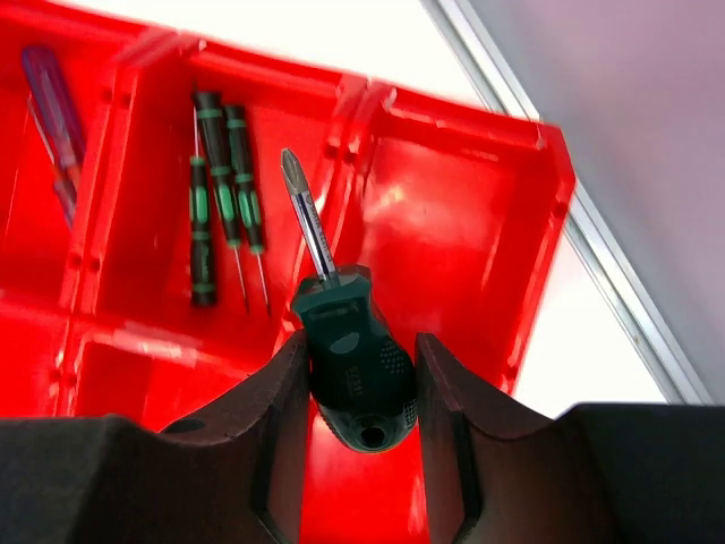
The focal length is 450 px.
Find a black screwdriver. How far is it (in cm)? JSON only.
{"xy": [202, 255], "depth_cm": 29.4}
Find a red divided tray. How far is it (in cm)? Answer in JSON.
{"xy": [444, 195], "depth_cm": 30.2}
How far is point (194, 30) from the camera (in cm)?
30.0
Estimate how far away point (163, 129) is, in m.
0.258
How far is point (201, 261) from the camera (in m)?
0.294
